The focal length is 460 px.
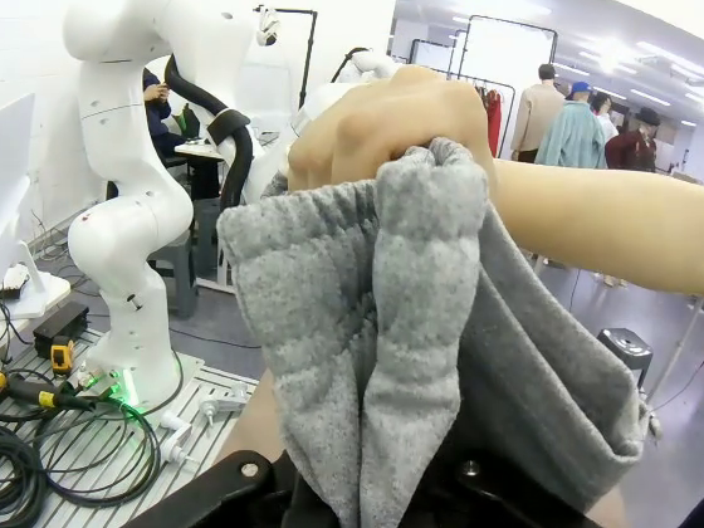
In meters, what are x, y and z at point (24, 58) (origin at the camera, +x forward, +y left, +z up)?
(2.152, 2.104, 1.324)

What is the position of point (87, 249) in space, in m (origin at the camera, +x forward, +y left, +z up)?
(0.583, 0.385, 0.022)

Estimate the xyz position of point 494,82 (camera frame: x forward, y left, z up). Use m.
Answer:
(3.925, -1.341, 1.726)

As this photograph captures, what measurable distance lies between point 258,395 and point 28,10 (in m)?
2.970

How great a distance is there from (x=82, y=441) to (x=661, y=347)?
138.94 inches

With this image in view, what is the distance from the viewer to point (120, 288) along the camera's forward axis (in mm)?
648

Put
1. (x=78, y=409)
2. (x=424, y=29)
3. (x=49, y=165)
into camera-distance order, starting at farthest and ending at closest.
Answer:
(x=424, y=29) > (x=49, y=165) > (x=78, y=409)

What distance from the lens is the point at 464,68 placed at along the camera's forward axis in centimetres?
422.3

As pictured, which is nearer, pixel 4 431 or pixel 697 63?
pixel 4 431

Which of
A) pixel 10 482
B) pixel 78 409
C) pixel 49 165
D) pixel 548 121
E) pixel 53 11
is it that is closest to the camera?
pixel 10 482

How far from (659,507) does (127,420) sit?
2079 mm

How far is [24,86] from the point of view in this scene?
224.0cm

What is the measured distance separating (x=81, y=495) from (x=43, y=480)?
0.222ft

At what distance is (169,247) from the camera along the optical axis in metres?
2.150

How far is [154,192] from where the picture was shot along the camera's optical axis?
2.264ft

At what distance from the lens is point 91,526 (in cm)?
51.5

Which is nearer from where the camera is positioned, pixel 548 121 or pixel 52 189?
pixel 52 189

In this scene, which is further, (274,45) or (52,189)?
(52,189)

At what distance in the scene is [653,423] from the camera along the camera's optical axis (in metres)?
1.973

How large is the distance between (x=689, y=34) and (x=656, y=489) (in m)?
3.927

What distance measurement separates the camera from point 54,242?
287.4 cm

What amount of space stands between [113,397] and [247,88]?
219.7 cm

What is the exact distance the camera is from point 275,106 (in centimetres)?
248.6
